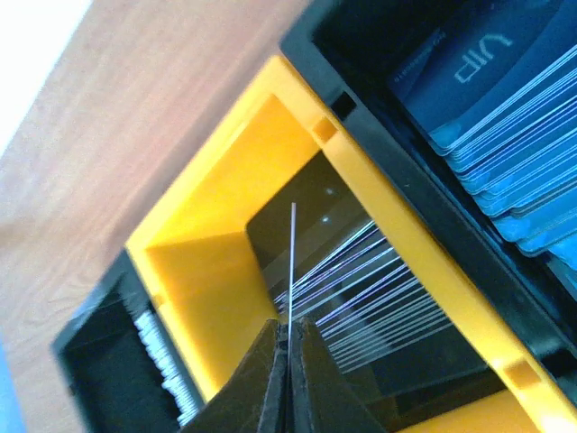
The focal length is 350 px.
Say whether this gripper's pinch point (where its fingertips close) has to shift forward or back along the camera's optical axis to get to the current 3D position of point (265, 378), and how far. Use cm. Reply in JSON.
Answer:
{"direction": "back", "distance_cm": 3.5}

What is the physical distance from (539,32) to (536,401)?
12.2cm

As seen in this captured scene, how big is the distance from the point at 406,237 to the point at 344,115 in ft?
0.141

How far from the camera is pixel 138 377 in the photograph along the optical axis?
0.245 metres

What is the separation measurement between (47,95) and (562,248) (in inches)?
17.48

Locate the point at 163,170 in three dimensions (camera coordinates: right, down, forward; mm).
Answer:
(-98, -34, 277)

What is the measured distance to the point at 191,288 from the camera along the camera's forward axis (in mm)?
170

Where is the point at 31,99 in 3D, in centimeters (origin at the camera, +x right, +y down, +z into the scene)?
(-28.1, -12.6, 38.2)

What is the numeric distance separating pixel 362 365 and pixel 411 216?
10.4 centimetres

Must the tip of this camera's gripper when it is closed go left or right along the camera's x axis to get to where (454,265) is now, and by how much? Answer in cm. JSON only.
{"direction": "right", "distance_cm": 4.6}

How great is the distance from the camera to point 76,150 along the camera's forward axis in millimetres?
342

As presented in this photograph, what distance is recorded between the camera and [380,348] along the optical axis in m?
0.170

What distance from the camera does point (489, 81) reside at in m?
0.133

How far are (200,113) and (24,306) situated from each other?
0.369 meters

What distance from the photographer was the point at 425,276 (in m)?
0.102

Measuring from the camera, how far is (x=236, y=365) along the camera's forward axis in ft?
0.530

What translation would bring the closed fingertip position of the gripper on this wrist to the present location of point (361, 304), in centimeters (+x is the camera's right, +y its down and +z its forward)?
(3.5, 1.1, 7.7)

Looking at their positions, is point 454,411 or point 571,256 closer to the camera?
point 571,256

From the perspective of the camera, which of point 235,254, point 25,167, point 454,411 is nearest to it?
point 454,411

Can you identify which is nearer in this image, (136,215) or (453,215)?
(453,215)

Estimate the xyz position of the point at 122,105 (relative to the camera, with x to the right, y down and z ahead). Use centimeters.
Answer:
(-14.1, -9.3, 29.8)

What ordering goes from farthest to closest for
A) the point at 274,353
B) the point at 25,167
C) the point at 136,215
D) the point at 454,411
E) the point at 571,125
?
the point at 25,167 → the point at 136,215 → the point at 454,411 → the point at 571,125 → the point at 274,353

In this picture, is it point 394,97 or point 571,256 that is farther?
point 394,97

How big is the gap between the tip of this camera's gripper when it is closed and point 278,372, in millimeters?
31

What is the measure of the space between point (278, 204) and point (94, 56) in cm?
24.7

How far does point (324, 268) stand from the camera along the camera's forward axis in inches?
7.13

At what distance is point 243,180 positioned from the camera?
168mm
